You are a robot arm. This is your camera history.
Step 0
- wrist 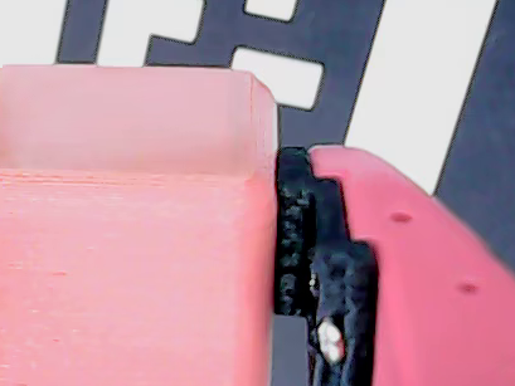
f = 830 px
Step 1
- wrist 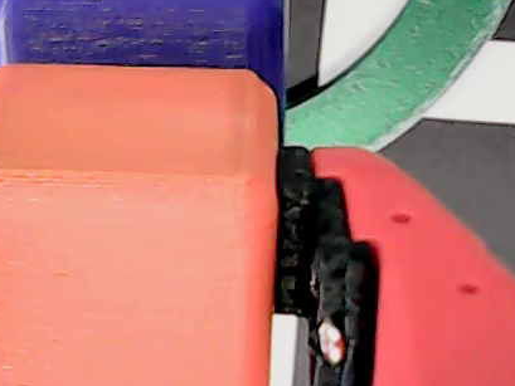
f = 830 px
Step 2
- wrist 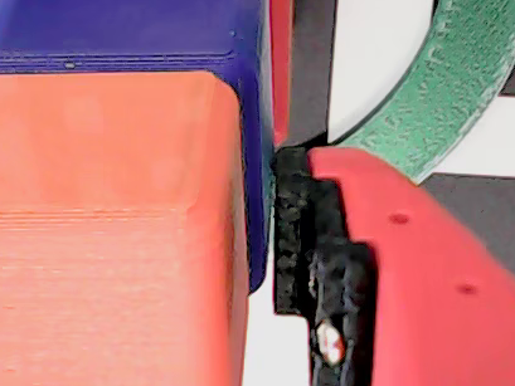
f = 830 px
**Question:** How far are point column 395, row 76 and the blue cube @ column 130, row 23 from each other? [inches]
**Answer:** Around 3.0 in.

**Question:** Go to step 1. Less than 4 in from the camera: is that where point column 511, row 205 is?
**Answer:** No.

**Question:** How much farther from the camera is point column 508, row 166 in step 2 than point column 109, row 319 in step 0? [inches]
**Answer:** 3.0 in.

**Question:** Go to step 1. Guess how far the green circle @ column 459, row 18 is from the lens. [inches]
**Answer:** Around 7.7 in.

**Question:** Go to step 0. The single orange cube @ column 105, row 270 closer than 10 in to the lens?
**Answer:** Yes.

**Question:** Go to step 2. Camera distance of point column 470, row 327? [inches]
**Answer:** Around 3.4 in.

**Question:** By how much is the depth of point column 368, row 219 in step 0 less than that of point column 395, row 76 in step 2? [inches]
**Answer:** 2.9 in.

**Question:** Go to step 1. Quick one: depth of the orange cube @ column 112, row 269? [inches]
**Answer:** Around 4.4 in.

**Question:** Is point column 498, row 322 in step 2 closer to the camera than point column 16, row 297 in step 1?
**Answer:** Yes.

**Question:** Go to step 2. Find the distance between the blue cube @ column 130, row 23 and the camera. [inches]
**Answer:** Around 5.0 in.

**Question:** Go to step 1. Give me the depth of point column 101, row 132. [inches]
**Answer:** Around 4.5 in.

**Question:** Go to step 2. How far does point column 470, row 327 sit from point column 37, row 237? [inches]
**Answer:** Around 2.0 in.

